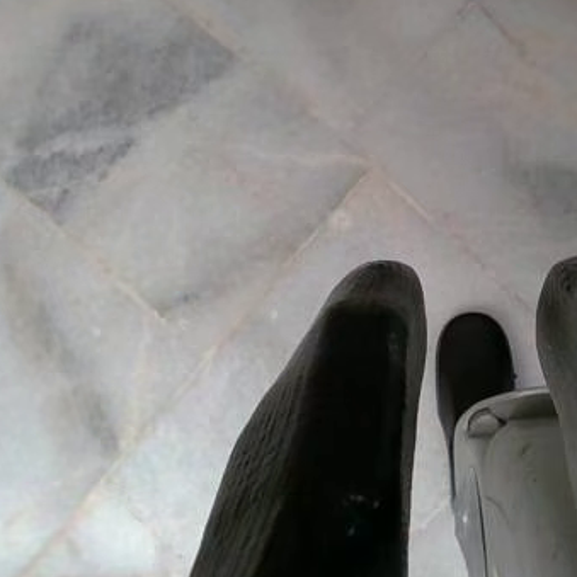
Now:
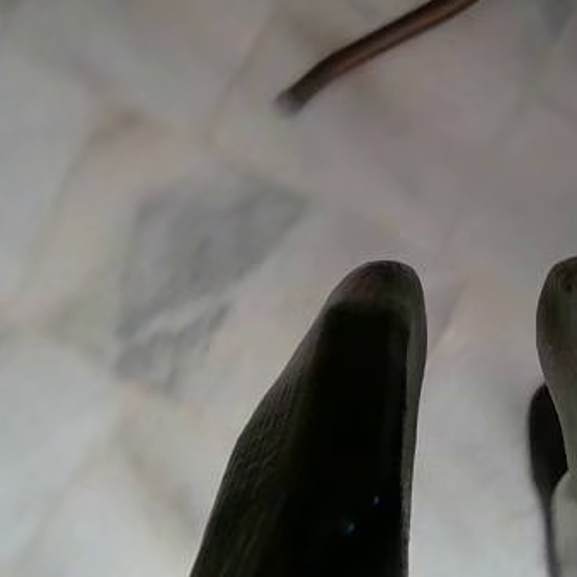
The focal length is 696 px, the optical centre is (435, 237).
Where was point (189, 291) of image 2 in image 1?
[98, 118]
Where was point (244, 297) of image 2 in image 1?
[150, 134]
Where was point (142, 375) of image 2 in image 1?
[33, 187]
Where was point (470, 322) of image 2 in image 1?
[361, 206]
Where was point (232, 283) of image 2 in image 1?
[142, 118]
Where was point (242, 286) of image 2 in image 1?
[151, 124]
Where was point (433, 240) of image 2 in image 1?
[345, 120]
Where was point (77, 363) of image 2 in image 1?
out of view
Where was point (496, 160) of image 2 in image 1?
[425, 58]
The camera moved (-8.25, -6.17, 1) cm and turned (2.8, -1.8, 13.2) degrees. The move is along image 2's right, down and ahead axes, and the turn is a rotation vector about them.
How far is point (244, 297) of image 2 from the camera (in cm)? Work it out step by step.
In image 1: (150, 134)
Lens distortion: small
Corrected for the turn = (150, 134) rotated by (-2.8, 1.8, -13.2) degrees = (164, 233)
Disparity in x = 164 − 244 = -80 px
Pixels from centre = 164 − 435 = -271 px
Depth = (focal length × move right − pixels from centre × move ahead) ÷ disparity = (696 × (-8.25) − (-271) × 1) ÷ (-80) = (-5742 − (-271)) ÷ (-80) = -5471 ÷ (-80) = 68.4 cm
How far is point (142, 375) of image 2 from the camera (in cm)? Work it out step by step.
In image 1: (33, 187)
Lens distortion: small
Corrected for the turn = (33, 187) rotated by (-2.8, 1.8, -13.2) degrees = (64, 310)
Disparity in x = 64 − 142 = -78 px
Pixels from centre = 64 − 435 = -371 px
Depth = (focal length × move right − pixels from centre × move ahead) ÷ disparity = (696 × (-8.25) − (-371) × 1) ÷ (-78) = (-5742 − (-371)) ÷ (-78) = -5371 ÷ (-78) = 68.9 cm
